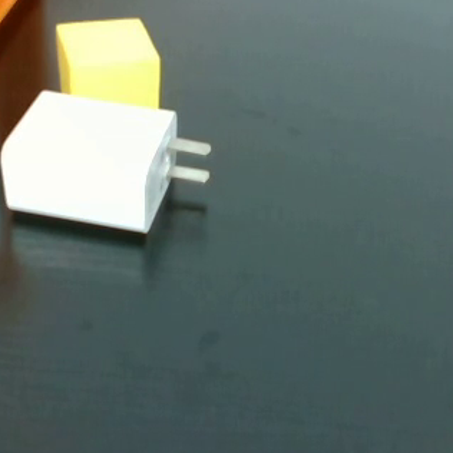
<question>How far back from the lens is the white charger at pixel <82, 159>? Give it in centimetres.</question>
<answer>About 37.3 centimetres.</answer>
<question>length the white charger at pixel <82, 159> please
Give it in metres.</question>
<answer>About 0.094 metres.</answer>
